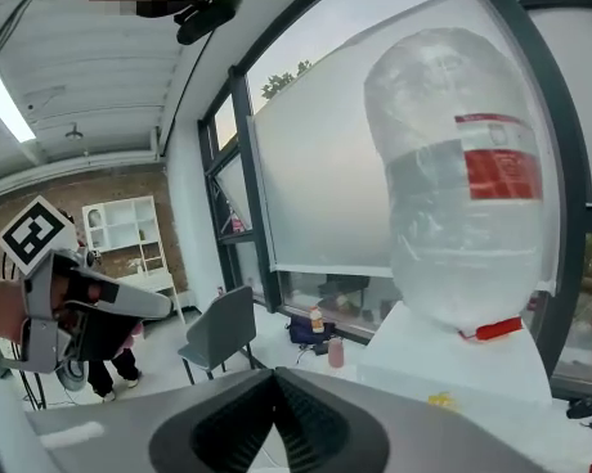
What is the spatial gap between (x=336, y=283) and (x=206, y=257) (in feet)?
5.43

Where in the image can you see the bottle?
[467,176]

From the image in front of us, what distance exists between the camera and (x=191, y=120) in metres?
2.19

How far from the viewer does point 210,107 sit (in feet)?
6.75

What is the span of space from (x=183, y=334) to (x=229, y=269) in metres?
1.06

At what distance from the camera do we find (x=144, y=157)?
2.47 m

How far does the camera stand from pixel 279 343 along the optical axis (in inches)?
42.73

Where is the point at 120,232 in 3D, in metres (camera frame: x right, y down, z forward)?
(-2.540, -0.175, 2.241)

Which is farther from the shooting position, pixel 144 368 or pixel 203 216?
pixel 203 216

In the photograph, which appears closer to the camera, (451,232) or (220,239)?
(451,232)

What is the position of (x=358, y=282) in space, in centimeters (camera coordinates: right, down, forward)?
(36.8, 25.7, 110.9)

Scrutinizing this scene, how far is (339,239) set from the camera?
44.43 inches

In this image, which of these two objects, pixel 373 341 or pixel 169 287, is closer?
pixel 373 341

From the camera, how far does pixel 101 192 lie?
2.20 m

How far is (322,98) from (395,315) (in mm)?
1167

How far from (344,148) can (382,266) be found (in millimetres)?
635

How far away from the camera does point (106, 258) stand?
2.10m

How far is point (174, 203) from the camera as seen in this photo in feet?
8.80

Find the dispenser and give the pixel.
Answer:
(454, 348)
